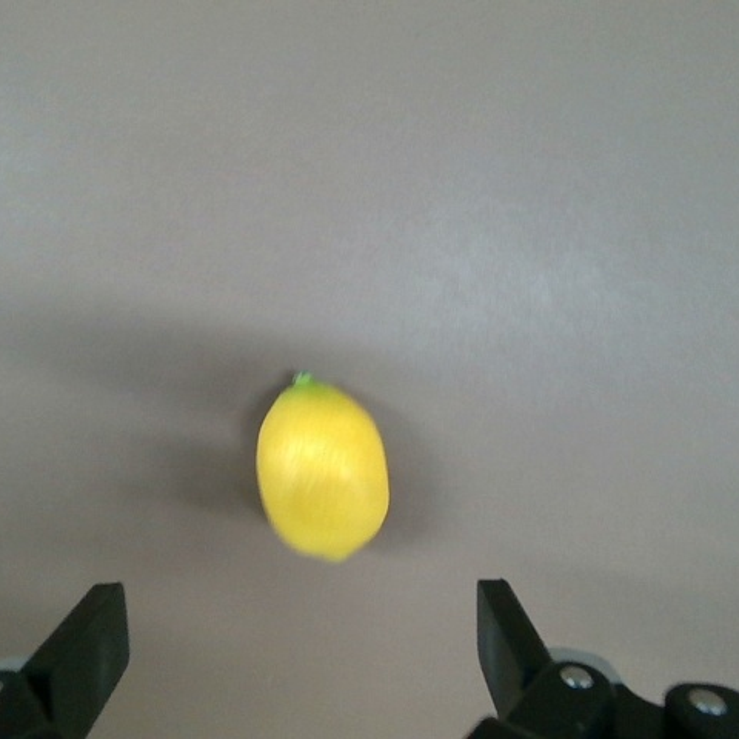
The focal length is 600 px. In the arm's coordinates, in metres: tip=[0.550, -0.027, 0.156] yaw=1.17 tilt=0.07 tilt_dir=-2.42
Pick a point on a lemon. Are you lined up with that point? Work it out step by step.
Lemon: pixel (324, 481)
Spot straight below the gripper: (329, 486)
Gap right in the picture ~ -0.002 m
Gap up in the picture ~ 0.002 m
Picture right, in the arm's axes = (cos(yaw), sin(yaw)) = (cos(1.17), sin(1.17)) = (0.390, 0.921)
Picture up, in the arm's axes = (-sin(yaw), cos(yaw)) = (-0.921, 0.390)
Move = gap right * picture right + gap up * picture up = -0.002 * (0.390, 0.921) + 0.002 * (-0.921, 0.390) = (-0.003, -0.001) m
Target = tip + move = (0.550, -0.027) + (-0.003, -0.001) = (0.547, -0.028) m
Length of the move = sqrt((-0.003)**2 + (-0.001)**2) = 0.003 m
Lined up (within 0.02 m)? 0.003 < 0.02, so yes
